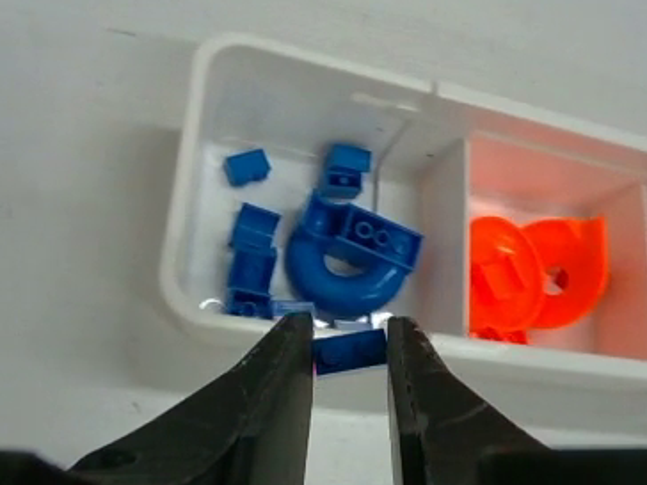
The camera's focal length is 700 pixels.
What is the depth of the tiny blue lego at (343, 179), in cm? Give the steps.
Real span: about 2.2 cm
Endpoints: (339, 198), (352, 146)
Span in pixels = sqrt((352 - 339)^2 + (198 - 146)^2) = 54 px
Distance = focal length * real span / span in pixels = 700 * 2.2 / 54 = 28.5 cm
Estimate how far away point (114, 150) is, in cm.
26.3
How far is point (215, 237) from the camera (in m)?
0.27
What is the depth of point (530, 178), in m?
0.29
